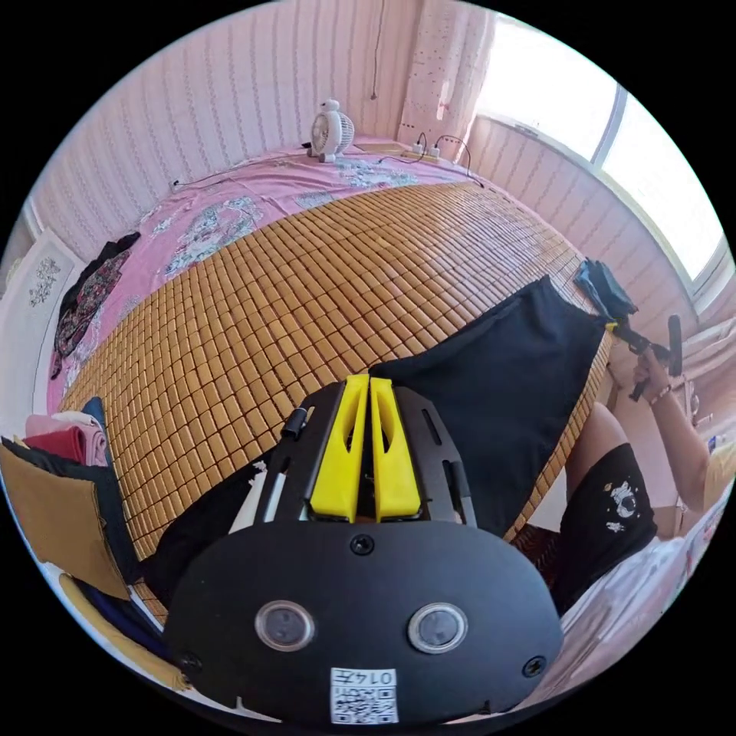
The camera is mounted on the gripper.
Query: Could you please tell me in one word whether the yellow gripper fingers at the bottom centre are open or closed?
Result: Closed
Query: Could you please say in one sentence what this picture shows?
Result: A gripper with yellow fingers is held over a bed covered with a brown tiled mat, with dark clothing laid on it and a person holding another gripper on the right.
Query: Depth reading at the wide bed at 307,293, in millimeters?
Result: 371 mm
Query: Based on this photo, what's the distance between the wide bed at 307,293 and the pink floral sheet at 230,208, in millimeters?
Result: 582 mm
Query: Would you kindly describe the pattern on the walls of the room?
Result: The walls are pale pink with vertical stripes.
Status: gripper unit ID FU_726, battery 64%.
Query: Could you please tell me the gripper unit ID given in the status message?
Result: The gripper unit ID is FU_726.
